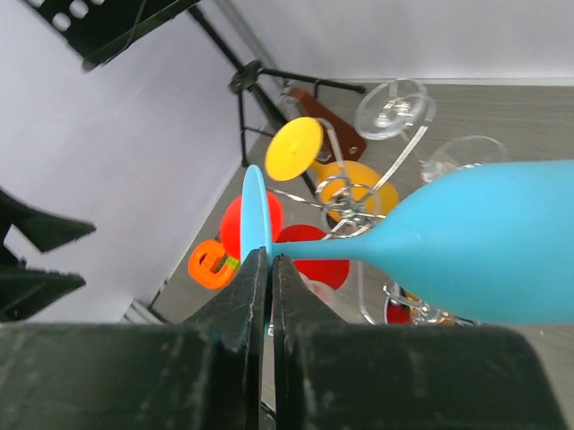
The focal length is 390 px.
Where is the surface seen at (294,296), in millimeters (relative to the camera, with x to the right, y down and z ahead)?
(2, 21, 98)

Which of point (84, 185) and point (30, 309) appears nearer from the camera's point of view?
point (30, 309)

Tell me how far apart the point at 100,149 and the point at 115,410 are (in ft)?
2.96

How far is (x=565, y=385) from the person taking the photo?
0.47 meters

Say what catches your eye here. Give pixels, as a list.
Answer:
- opaque blue wine glass [514, 242]

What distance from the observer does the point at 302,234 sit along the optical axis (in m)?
0.46

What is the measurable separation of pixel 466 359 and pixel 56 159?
889 millimetres

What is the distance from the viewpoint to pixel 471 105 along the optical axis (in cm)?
73.8

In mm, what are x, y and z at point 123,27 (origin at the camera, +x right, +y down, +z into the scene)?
(-246, -283, 574)

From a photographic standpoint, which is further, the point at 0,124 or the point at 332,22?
the point at 332,22

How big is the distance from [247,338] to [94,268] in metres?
0.93

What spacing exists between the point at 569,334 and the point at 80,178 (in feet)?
2.91

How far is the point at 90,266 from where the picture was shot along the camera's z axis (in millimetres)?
875

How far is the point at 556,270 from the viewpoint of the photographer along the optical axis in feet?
0.48

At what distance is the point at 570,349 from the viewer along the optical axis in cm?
48.4

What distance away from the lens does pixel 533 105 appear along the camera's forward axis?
67.2cm

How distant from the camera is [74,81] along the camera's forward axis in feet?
2.49

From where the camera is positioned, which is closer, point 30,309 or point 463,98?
point 30,309
